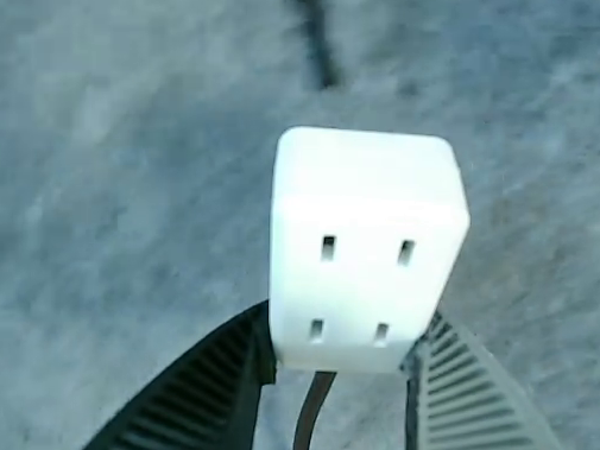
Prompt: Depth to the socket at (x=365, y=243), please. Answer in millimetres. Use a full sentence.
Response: Measured from the camera, the socket at (x=365, y=243) is 91 mm away.

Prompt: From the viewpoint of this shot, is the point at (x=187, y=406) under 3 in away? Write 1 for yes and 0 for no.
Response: 0

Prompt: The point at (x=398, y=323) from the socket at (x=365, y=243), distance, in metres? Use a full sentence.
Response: A straight line from the point at (x=398, y=323) to the socket at (x=365, y=243) would be 0.023 m long.

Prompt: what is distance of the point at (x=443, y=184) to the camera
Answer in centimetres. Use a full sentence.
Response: From the lens, the point at (x=443, y=184) is about 9.1 cm away.

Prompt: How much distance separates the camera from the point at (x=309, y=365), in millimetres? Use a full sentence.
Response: The z-distance from the camera to the point at (x=309, y=365) is 119 mm.

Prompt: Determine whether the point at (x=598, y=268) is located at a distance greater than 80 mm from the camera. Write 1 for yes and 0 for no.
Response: 1

